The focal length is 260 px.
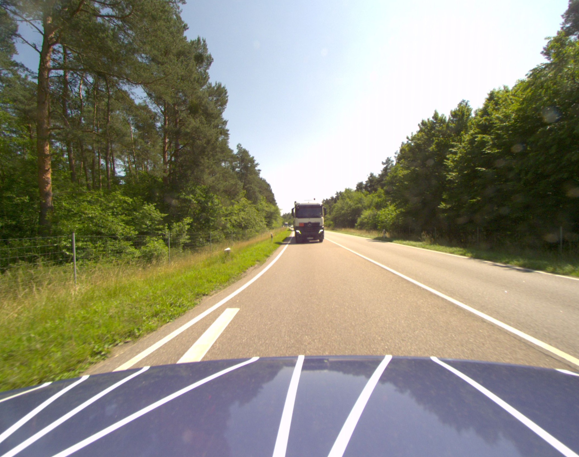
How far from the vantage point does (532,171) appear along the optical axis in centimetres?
1131

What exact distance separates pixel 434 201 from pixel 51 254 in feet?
95.8

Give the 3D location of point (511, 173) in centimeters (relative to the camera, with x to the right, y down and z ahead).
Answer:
(1145, -280, 1269)

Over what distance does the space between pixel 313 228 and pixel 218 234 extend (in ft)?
34.3

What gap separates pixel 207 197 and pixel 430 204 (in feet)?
67.8

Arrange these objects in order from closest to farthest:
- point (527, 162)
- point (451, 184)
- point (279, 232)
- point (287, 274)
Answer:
point (287, 274)
point (527, 162)
point (451, 184)
point (279, 232)

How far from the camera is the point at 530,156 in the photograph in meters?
11.9

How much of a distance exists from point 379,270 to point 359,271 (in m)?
0.69

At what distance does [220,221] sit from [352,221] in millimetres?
40795

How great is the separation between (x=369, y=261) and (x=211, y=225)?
15.5 meters

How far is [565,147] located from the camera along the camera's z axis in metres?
10.4

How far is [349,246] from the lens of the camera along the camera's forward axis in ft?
59.8

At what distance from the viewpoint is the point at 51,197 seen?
548 inches

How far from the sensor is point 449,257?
11328 millimetres

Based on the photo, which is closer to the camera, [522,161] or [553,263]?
[553,263]

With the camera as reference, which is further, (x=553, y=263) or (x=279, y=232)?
(x=279, y=232)

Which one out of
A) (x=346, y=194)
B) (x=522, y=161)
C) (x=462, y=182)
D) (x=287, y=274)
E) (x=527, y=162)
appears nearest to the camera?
(x=287, y=274)

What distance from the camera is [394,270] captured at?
8.53 m

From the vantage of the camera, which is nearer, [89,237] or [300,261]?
[300,261]

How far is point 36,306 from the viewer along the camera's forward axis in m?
5.56

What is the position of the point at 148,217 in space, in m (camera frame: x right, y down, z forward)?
(-9.01, -0.73, 17.04)

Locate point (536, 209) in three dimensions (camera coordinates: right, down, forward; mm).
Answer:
(12218, -938, 12124)

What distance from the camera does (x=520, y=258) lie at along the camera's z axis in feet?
33.9
